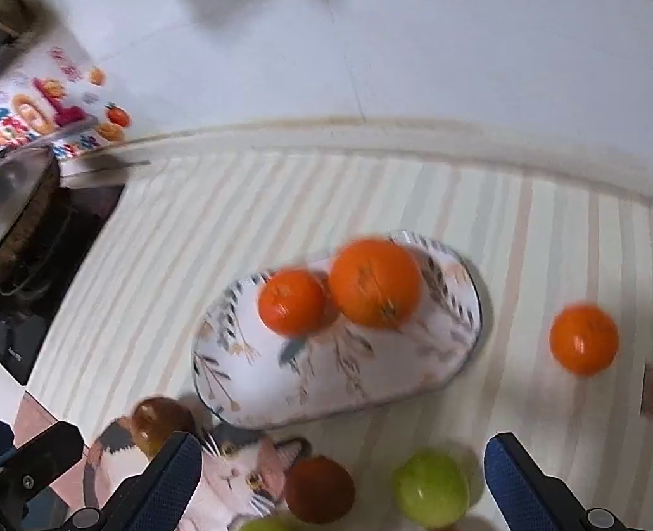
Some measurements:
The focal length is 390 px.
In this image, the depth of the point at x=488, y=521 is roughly 9.4 inches.
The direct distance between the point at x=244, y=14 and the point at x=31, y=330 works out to 23.4 inches.
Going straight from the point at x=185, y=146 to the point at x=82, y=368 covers 15.2 inches.
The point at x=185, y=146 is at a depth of 24.2 inches.
